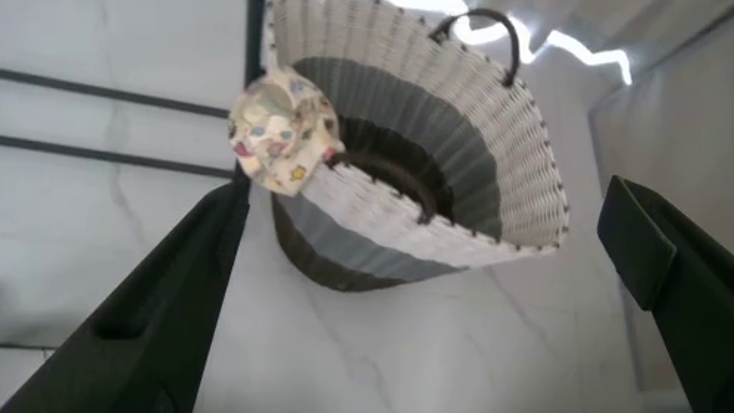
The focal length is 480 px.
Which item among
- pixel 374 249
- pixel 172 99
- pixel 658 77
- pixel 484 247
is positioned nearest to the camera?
pixel 484 247

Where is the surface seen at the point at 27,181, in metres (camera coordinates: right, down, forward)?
(-0.641, -0.047, 0.919)

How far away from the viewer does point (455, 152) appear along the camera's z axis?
91.5cm

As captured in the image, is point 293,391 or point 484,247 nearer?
point 484,247

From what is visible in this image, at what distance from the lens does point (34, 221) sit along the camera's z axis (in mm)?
901

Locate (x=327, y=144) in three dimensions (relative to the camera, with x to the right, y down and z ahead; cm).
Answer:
(-4.7, -7.4, 57.3)

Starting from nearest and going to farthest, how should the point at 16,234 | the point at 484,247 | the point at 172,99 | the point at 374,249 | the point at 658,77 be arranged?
the point at 484,247
the point at 374,249
the point at 16,234
the point at 172,99
the point at 658,77

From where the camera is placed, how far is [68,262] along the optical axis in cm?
89.5

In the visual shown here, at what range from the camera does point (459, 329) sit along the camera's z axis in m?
1.037

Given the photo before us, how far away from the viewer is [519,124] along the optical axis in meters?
0.748

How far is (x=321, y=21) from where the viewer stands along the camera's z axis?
75.7 centimetres

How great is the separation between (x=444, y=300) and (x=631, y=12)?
950 mm

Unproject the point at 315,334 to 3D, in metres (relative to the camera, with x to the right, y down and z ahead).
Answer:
(-0.102, 0.256, 0.961)

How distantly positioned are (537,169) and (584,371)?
0.613m

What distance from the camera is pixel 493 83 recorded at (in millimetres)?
753

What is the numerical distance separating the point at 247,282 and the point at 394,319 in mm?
313

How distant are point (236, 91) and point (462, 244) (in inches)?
27.78

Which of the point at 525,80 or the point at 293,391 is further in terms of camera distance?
the point at 525,80

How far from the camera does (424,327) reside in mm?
1020

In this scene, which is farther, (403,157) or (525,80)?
(525,80)

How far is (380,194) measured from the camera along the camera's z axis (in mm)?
591

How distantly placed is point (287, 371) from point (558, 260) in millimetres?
699

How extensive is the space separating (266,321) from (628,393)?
0.852m
